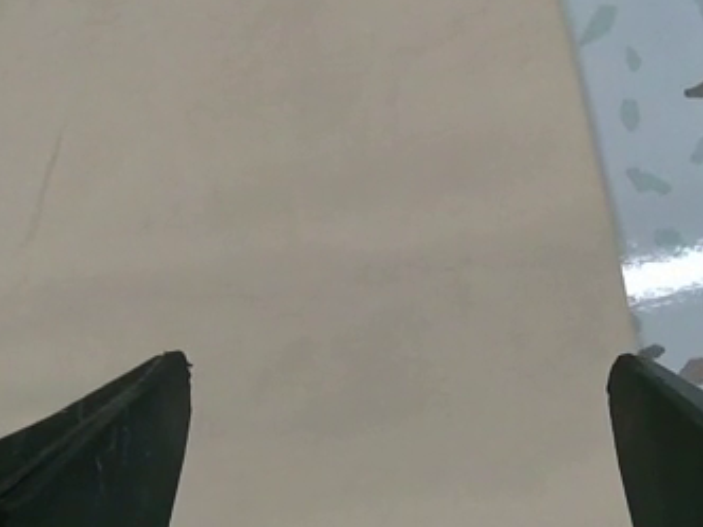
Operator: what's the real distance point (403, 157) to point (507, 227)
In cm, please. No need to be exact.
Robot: 5 cm
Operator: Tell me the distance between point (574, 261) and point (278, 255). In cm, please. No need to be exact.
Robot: 12 cm
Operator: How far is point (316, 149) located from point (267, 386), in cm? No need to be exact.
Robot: 10 cm
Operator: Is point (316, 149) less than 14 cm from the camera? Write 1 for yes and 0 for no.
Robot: 0
